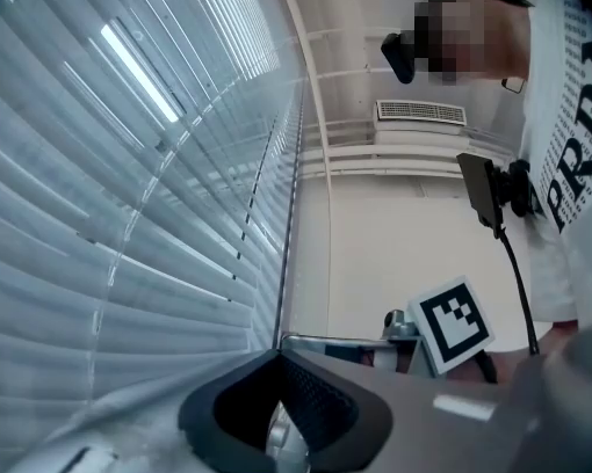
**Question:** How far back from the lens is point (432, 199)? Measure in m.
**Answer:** ~1.8 meters

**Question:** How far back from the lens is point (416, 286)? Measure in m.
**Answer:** ~1.3 meters

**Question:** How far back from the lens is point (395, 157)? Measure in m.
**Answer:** ~1.5 meters

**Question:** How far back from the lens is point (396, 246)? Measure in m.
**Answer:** ~1.5 meters

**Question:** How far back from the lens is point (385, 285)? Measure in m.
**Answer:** ~1.4 meters

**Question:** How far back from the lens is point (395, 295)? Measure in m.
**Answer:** ~1.3 meters

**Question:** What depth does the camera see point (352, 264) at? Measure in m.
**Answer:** ~1.5 meters

